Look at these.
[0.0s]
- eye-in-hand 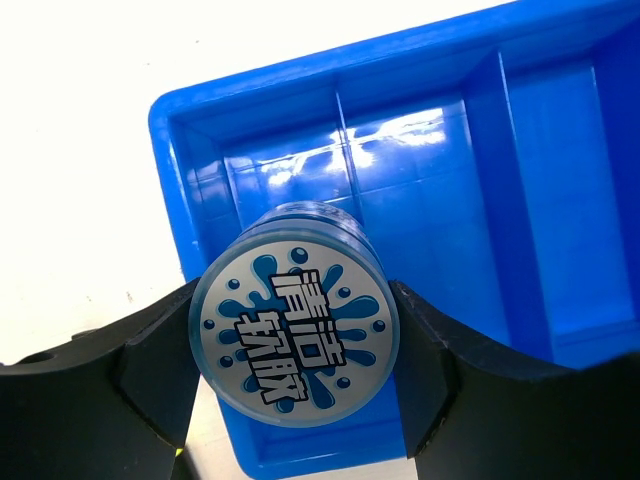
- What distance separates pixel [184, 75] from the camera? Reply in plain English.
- Seen from the camera, pixel [184, 75] lies at a depth of 26.6 cm.
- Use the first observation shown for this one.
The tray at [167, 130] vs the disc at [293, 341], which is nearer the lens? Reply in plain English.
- Between the tray at [167, 130] and the disc at [293, 341], the one closer to the camera is the disc.
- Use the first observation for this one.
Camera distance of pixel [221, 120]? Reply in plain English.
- In camera coordinates, pixel [221, 120] has a depth of 21.3 cm.
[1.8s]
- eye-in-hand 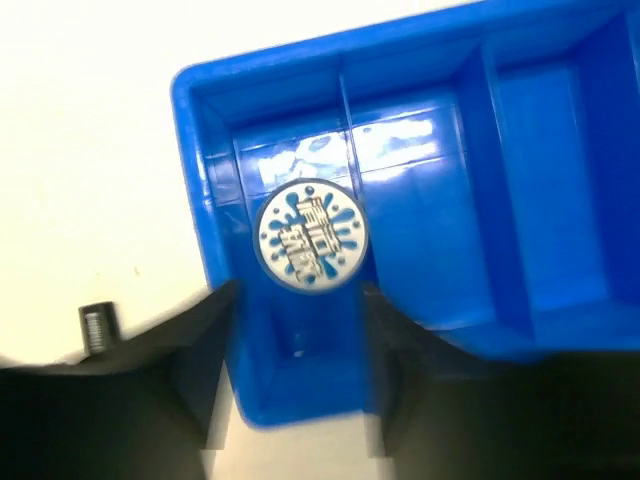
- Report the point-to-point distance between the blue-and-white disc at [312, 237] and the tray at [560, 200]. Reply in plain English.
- The direct distance between the blue-and-white disc at [312, 237] and the tray at [560, 200] works out to 18.7 cm.
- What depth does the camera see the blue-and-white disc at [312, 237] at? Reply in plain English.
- The camera is separated from the blue-and-white disc at [312, 237] by 21.5 cm.
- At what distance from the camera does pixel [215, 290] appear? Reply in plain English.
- In this image, the depth of pixel [215, 290] is roughly 12.8 cm.
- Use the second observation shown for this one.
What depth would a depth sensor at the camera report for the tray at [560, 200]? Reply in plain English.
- The z-distance from the camera to the tray at [560, 200] is 27.5 cm.
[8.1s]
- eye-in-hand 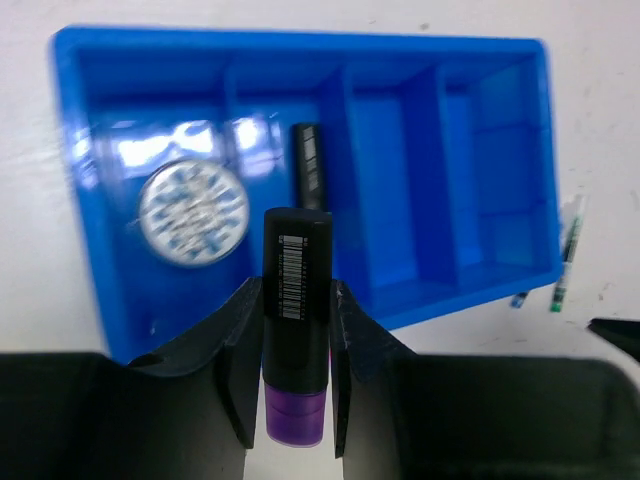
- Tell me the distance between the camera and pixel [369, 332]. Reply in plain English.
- The z-distance from the camera to pixel [369, 332] is 9.3 cm.
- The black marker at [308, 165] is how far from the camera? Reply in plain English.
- The distance between the camera and the black marker at [308, 165] comes out to 31.1 cm.
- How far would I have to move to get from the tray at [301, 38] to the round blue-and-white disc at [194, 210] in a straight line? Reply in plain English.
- The segment joining the tray at [301, 38] and the round blue-and-white disc at [194, 210] has a length of 12.1 cm.
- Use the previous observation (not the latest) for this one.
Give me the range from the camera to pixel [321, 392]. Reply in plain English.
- Measured from the camera, pixel [321, 392] is 22.1 cm away.
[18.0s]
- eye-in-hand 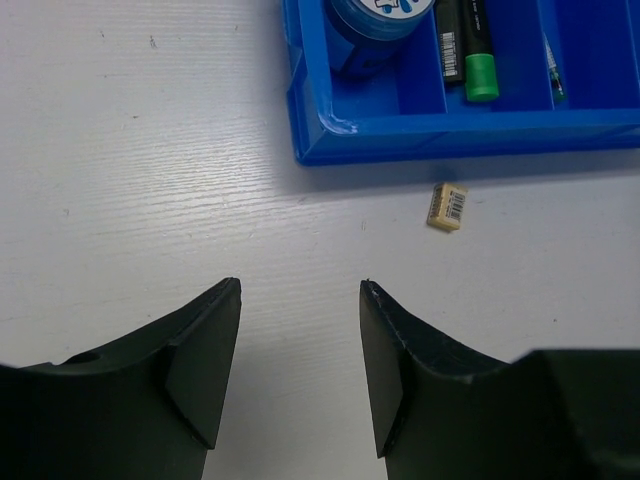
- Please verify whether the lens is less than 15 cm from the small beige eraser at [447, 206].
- no
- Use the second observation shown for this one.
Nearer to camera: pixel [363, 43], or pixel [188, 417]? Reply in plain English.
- Of pixel [363, 43] and pixel [188, 417], the lower depth value goes to pixel [188, 417].
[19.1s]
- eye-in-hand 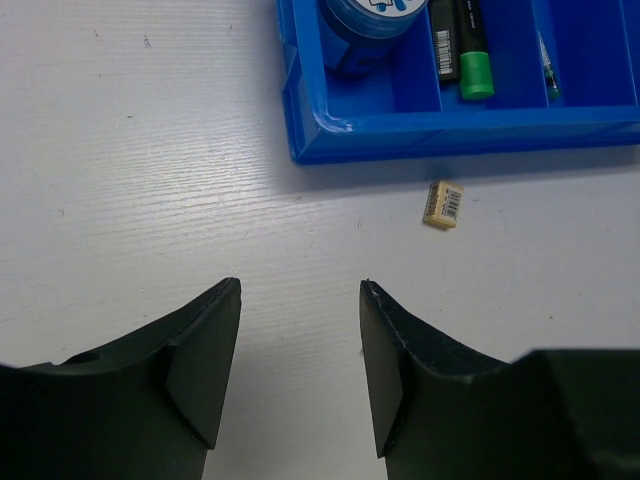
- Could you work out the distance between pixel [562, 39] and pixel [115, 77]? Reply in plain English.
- Measured point to point, pixel [562, 39] and pixel [115, 77] are 36.0 cm apart.
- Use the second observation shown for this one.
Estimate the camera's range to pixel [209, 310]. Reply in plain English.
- Pixel [209, 310] is at a depth of 10.9 cm.
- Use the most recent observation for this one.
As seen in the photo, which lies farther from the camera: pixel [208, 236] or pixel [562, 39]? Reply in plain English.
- Between pixel [208, 236] and pixel [562, 39], the greater distance from the camera belongs to pixel [562, 39].
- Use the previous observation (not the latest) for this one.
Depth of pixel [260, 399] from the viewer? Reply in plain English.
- Pixel [260, 399] is at a depth of 26.6 cm.
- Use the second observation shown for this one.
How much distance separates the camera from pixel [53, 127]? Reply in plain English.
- From where the picture was taken, pixel [53, 127] is about 29.4 cm away.
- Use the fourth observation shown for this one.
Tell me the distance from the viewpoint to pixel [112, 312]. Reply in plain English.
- From where the picture was taken, pixel [112, 312] is about 24.7 cm away.
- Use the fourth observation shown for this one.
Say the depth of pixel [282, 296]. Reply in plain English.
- The scene depth at pixel [282, 296] is 27.3 cm.
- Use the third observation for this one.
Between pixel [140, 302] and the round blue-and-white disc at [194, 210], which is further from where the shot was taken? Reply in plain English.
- Ranking the round blue-and-white disc at [194, 210] and pixel [140, 302] by depth, the farther comes out as pixel [140, 302].
